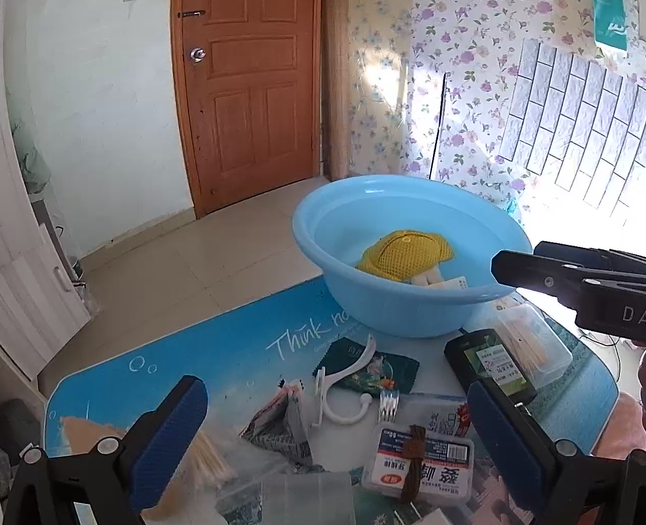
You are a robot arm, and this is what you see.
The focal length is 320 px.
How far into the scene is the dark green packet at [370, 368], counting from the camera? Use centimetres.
Around 26.6 cm.
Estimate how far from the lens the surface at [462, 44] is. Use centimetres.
Around 107.0 cm.
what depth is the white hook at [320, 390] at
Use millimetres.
Around 239 mm.
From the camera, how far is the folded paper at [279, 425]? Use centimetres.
Around 20.6 cm.
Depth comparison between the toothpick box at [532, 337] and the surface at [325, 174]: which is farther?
The surface at [325, 174].
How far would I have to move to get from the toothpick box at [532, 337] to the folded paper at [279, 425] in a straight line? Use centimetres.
Around 27.7 cm.
